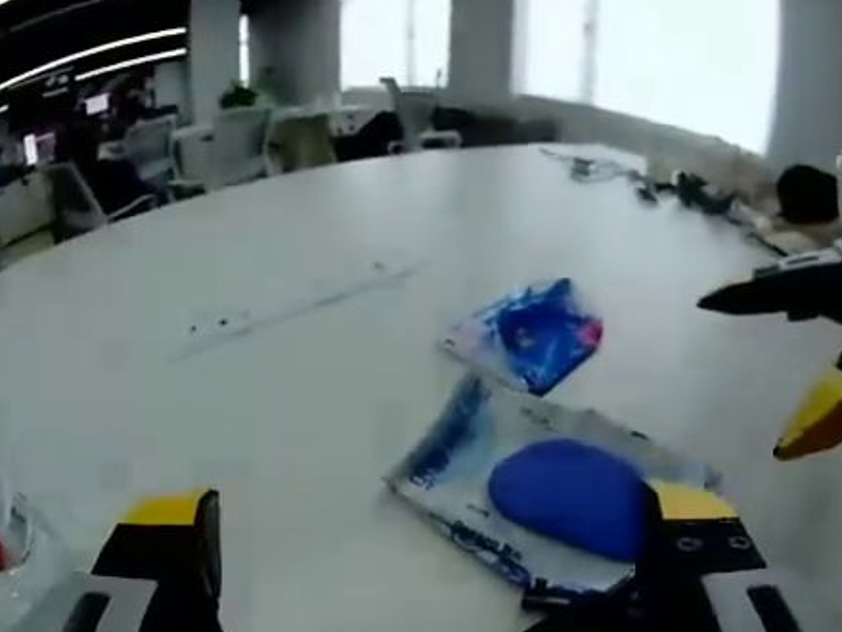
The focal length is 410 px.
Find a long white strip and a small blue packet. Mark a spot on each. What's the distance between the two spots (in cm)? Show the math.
Long white strip: at (169, 54), depth ≈ 386.5 cm
Small blue packet: at (531, 336), depth ≈ 33.9 cm
Gap across the image ≈ 499.0 cm
Depth gap = 386.5 - 33.9 = 352.6 cm
Straight-line distance = sqrt(gap across the image^2 + depth gap^2) = sqrt(499.0^2 + 352.6^2) = 611.0 cm
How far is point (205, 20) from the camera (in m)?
3.641
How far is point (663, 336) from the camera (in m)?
0.366
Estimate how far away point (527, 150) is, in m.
1.226
